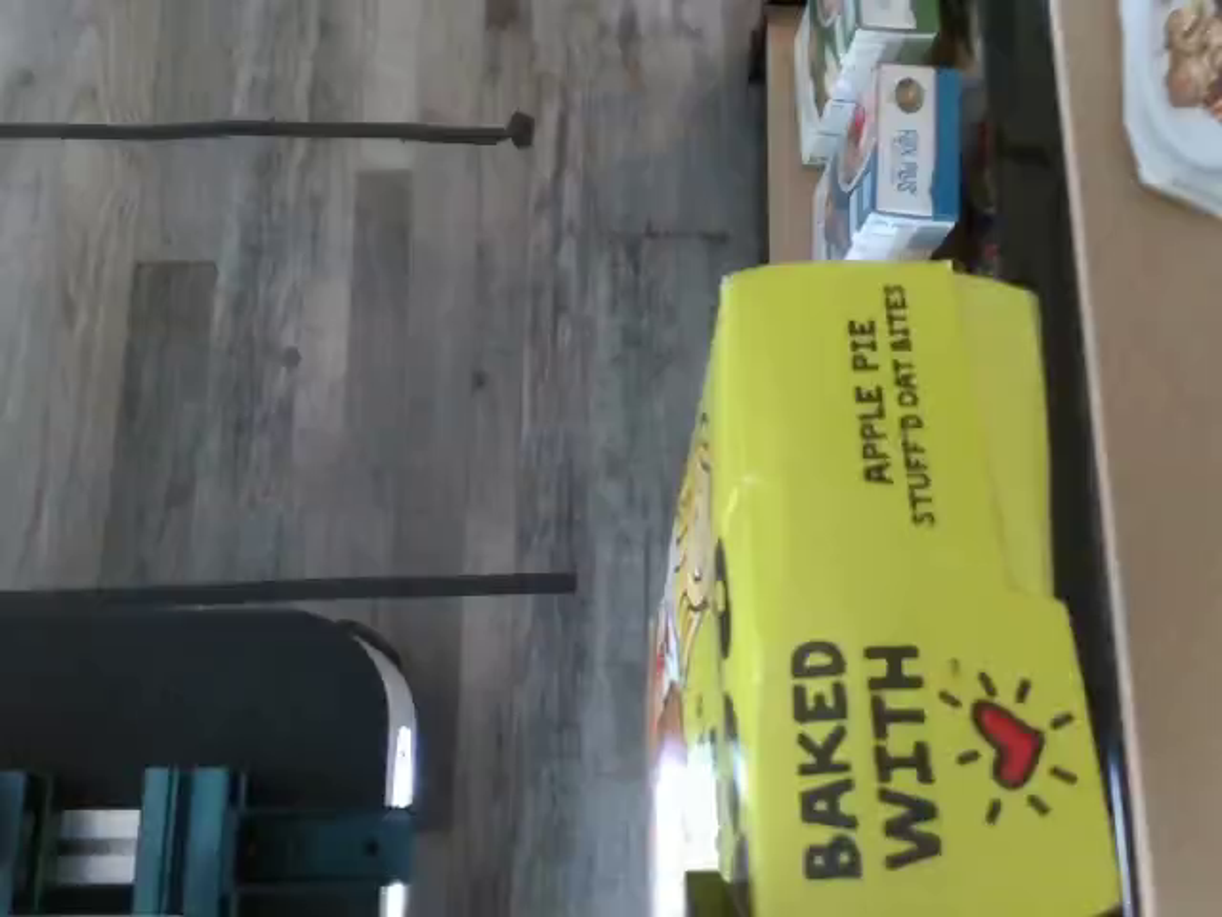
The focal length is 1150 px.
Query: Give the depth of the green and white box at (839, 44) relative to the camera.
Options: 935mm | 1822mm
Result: 935mm
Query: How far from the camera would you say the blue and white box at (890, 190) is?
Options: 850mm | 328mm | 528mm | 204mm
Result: 850mm
